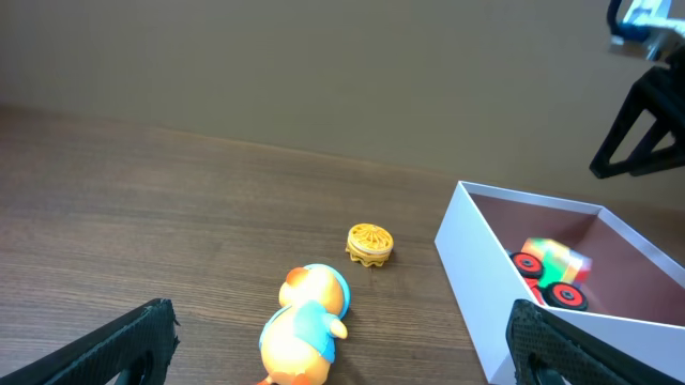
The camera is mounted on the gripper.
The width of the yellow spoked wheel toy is 5 centimetres.
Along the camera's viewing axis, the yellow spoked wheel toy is 38 centimetres out.
